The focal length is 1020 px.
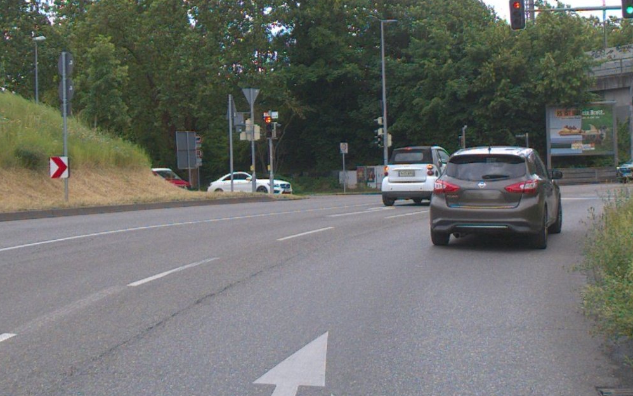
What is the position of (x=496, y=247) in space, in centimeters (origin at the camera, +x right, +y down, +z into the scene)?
(280, 73, 1618)

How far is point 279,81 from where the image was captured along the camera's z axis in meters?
62.8

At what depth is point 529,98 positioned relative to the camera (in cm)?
5856

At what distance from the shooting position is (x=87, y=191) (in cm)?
2963

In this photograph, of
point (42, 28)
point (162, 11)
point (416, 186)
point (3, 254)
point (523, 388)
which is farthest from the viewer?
point (162, 11)

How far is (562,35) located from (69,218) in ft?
139

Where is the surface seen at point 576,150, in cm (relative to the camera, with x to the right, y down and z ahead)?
(1469, -259, 5843)

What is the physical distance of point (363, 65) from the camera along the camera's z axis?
217 feet

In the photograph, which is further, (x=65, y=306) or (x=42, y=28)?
(x=42, y=28)

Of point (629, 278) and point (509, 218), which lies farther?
point (509, 218)

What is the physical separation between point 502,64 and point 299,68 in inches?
520

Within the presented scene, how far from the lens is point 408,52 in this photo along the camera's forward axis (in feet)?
208

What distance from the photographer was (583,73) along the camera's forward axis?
57.3 meters

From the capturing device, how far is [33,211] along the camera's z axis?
22.4 meters

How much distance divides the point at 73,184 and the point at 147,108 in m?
34.5

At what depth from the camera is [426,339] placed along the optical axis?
28.4 ft

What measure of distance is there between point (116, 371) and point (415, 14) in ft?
189

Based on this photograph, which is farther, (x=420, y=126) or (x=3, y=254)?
(x=420, y=126)

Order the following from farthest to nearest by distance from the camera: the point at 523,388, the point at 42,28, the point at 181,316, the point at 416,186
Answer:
the point at 42,28 > the point at 416,186 > the point at 181,316 > the point at 523,388

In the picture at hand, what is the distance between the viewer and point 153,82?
67.2m

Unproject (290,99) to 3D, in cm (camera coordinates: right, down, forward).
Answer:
(-163, -589, 6415)

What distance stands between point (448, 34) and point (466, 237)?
46.8 meters

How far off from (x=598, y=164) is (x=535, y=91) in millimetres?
5471
